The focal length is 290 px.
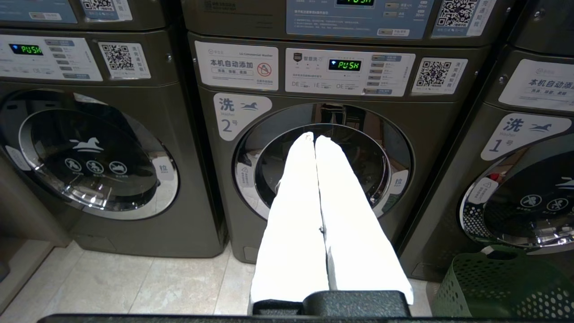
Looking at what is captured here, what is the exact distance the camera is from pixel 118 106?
0.779 metres

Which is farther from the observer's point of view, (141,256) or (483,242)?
(141,256)

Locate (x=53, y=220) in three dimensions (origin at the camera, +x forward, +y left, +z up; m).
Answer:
(1.243, 0.990, -0.242)

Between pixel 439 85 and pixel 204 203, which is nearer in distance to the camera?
pixel 439 85

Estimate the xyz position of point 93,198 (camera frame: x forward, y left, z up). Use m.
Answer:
(1.063, 0.698, -0.125)

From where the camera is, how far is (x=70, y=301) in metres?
1.189

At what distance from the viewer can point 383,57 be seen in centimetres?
63.5

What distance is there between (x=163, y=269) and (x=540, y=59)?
1.445 meters

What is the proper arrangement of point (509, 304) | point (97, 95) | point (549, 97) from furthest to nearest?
1. point (509, 304)
2. point (97, 95)
3. point (549, 97)

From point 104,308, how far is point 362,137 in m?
1.173

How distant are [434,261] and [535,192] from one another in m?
0.447

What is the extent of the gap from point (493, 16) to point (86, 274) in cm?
164.8

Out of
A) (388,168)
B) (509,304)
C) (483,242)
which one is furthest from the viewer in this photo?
(509,304)

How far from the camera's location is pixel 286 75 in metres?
0.677

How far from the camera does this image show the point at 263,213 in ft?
3.364

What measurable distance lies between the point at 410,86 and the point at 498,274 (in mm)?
877

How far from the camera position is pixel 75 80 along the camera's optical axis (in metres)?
0.726

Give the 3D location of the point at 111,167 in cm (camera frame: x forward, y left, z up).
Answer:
(95.6, 57.0, -1.0)

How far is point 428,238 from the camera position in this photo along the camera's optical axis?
106.6cm

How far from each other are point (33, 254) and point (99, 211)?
53.3 cm

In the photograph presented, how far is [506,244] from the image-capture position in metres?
0.985

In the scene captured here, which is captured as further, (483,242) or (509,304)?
(509,304)

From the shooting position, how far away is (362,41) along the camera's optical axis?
2.008 feet
